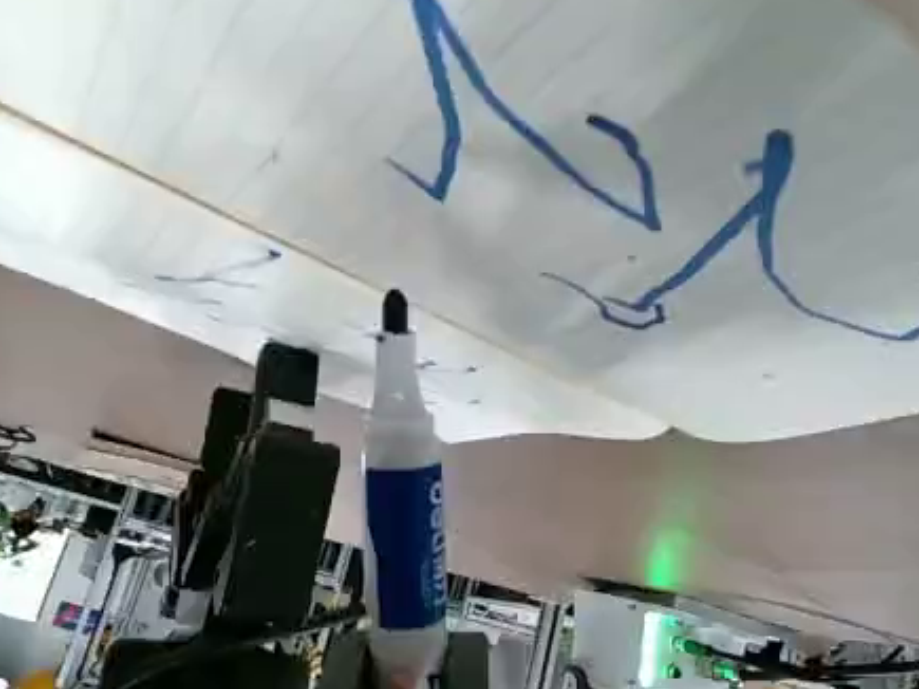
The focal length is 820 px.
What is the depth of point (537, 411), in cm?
28.6
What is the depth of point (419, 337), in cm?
23.7
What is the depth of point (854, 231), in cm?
13.9
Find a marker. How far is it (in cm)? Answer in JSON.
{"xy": [404, 485], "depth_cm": 13.7}
